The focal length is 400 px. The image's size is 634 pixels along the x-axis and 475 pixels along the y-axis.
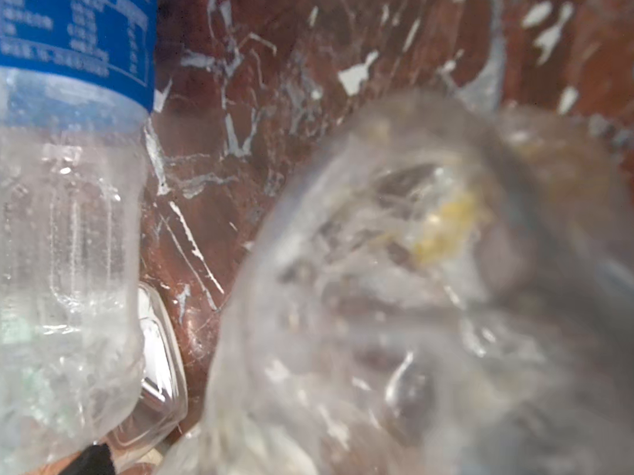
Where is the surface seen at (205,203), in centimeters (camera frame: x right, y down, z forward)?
(-3.6, -1.0, 12.4)

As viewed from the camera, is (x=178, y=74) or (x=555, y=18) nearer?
(x=555, y=18)

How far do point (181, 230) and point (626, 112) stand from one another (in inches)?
4.71

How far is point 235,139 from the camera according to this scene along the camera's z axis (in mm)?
108

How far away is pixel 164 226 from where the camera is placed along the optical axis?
0.142 meters

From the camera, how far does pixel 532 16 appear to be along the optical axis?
0.065m

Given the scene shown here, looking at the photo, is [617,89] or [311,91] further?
[311,91]

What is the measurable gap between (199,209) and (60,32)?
6.6 cm

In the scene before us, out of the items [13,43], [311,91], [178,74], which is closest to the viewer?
[13,43]

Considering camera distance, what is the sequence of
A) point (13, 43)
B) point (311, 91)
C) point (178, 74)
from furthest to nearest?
1. point (178, 74)
2. point (311, 91)
3. point (13, 43)

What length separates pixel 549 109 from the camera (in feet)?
0.221

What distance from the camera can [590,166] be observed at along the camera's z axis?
0.067m

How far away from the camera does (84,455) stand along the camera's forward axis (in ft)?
0.268

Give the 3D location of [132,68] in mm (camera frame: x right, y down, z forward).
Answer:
(-39, -33, 79)

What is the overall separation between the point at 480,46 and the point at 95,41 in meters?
0.069

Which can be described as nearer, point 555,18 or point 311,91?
point 555,18

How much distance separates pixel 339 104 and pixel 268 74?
0.067 feet

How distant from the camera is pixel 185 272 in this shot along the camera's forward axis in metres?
0.143

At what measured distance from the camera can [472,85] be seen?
0.237ft

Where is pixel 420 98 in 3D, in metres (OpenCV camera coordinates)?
(0.019, -0.025, 0.078)

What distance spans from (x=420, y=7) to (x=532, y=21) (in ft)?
0.059

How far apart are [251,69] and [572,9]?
6.4 cm

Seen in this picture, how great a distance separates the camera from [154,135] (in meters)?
0.128
